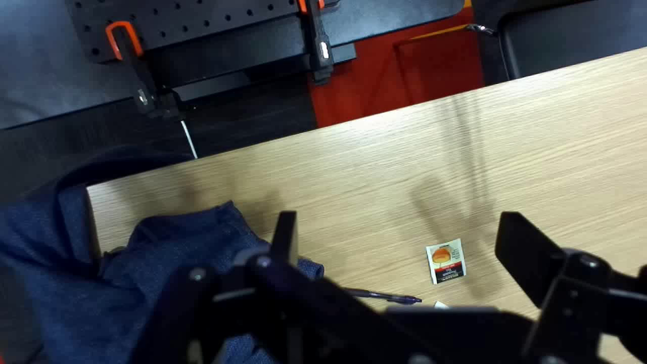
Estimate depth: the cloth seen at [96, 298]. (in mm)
It's roughly 469 mm from the lens.
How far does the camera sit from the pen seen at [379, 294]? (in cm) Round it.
That's 58 cm.
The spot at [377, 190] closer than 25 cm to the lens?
nope
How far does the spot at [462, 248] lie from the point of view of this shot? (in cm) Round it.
Roughly 59 cm from the viewpoint.
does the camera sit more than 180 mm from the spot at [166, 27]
yep
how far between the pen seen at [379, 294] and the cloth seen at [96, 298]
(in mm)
Roughly 391 mm in a straight line.
